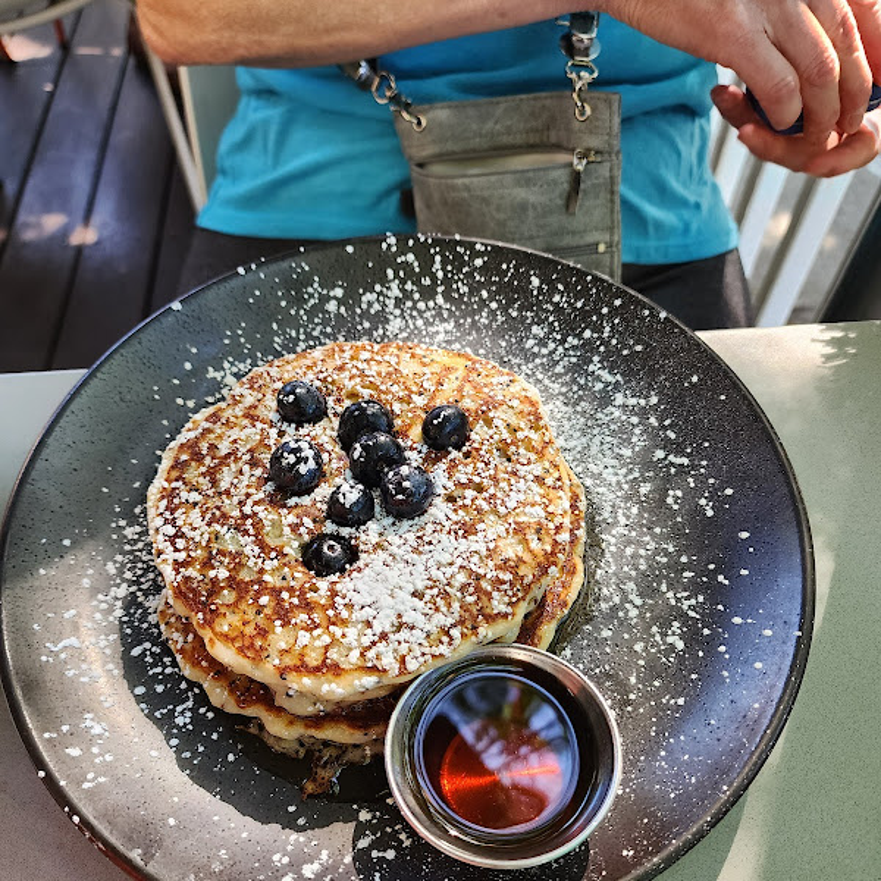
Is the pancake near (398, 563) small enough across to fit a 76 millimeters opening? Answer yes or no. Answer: No
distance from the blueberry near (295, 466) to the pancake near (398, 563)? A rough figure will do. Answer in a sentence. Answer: The distance of the blueberry near (295, 466) from the pancake near (398, 563) is about 48 millimeters.
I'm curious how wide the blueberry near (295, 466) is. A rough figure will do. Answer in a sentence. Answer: Side to side, the width of the blueberry near (295, 466) is about 18 millimeters.
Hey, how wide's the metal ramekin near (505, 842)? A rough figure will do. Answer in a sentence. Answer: For the metal ramekin near (505, 842), the width is 68 millimeters.
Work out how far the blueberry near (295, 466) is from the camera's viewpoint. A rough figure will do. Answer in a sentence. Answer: The depth of the blueberry near (295, 466) is 449 millimeters.
